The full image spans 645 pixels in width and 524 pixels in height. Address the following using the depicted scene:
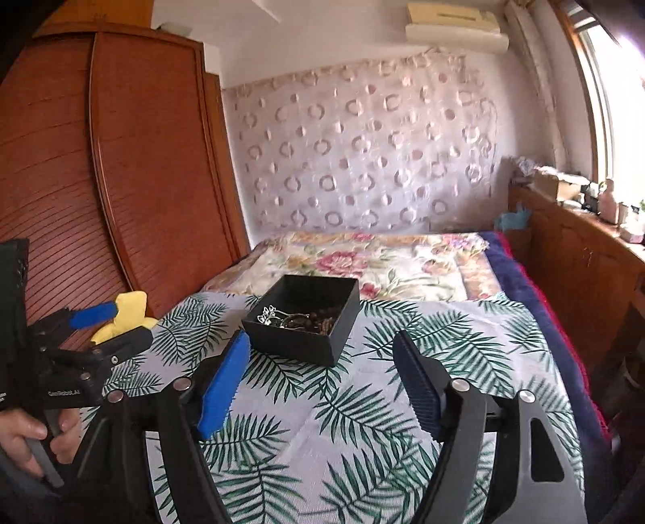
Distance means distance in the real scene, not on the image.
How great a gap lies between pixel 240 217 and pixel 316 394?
7.570 ft

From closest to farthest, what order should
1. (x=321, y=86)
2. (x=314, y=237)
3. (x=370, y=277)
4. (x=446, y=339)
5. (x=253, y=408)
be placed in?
1. (x=253, y=408)
2. (x=446, y=339)
3. (x=370, y=277)
4. (x=314, y=237)
5. (x=321, y=86)

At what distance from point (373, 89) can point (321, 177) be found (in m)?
0.905

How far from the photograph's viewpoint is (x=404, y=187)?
1893mm

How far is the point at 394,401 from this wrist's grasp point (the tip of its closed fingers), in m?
0.164

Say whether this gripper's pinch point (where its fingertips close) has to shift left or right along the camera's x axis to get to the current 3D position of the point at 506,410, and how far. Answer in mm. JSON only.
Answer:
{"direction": "right", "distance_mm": 64}

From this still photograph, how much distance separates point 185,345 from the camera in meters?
0.364

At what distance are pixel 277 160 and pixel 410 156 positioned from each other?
3.767 ft

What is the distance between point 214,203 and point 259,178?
1.040 metres

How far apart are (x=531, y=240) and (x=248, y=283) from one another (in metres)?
1.858

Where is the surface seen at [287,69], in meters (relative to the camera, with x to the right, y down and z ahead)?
(-0.296, -1.771, 1.623)

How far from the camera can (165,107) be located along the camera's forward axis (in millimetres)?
812

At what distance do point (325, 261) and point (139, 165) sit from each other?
1003 millimetres

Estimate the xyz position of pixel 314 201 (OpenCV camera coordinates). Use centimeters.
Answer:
(-6.4, -63.0, 215.8)

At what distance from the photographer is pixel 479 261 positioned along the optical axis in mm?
1003

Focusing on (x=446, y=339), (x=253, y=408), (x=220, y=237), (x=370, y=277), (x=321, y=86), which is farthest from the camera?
(x=321, y=86)

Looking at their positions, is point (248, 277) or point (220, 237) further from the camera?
point (220, 237)

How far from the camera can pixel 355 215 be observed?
2120mm

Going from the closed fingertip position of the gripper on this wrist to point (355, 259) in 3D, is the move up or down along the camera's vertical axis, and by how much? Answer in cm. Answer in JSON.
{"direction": "up", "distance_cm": 9.9}

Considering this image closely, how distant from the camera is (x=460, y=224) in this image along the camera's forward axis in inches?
73.18

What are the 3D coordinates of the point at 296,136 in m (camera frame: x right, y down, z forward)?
(-0.212, -1.173, 1.910)

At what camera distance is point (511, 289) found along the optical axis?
76.4 cm

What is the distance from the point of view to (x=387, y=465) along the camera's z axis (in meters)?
0.168

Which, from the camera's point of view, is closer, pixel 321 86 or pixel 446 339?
pixel 446 339

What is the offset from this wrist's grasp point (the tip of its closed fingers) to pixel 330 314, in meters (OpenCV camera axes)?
(0.012, 0.025, 0.223)

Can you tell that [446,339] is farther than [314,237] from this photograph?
No

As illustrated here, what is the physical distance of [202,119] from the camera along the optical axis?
1.063 metres
